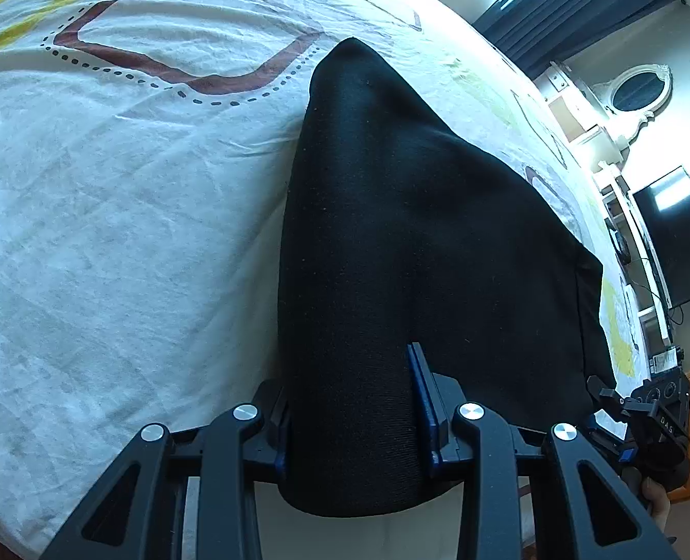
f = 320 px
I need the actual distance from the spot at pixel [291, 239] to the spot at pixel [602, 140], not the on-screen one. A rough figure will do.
255 cm
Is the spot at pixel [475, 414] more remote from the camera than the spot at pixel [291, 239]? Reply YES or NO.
NO
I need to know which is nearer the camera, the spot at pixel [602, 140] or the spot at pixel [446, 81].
the spot at pixel [446, 81]
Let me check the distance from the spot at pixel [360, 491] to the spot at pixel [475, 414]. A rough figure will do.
4 cm
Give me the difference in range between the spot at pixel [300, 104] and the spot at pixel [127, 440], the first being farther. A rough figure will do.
11 cm
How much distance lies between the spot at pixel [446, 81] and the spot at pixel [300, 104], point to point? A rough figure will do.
31 cm
